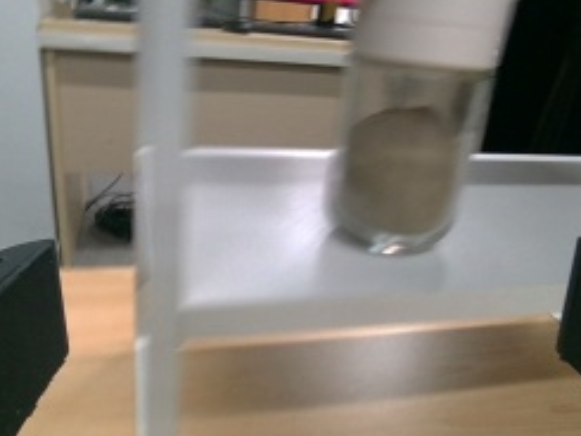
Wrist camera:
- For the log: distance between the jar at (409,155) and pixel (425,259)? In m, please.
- 0.045 m
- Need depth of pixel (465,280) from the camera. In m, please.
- 0.209 m
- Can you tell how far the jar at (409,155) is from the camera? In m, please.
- 0.220 m
